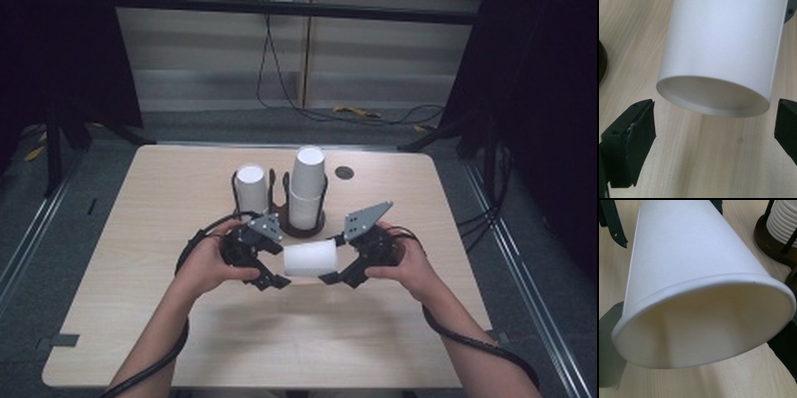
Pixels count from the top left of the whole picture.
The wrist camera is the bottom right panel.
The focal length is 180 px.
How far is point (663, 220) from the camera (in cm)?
7.4
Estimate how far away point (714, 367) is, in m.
0.164
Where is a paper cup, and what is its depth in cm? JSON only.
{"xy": [695, 282], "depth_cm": 4.8}
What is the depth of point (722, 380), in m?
0.158
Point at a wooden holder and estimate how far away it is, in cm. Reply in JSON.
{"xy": [767, 239], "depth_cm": 23.5}
